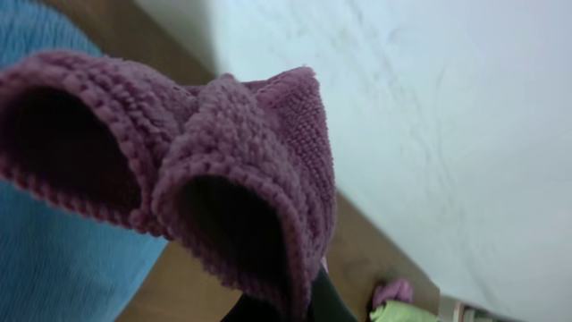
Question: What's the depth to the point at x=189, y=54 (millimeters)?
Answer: Its depth is about 275 millimeters.

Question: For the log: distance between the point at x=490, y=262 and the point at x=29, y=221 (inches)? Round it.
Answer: The distance is about 34 inches.

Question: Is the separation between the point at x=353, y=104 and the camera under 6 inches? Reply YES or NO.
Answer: NO

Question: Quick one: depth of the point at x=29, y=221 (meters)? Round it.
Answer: It's 0.14 meters away.

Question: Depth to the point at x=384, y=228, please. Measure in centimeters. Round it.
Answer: The point at x=384, y=228 sits about 62 centimeters away.

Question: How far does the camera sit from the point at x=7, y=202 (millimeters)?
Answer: 135 millimeters.

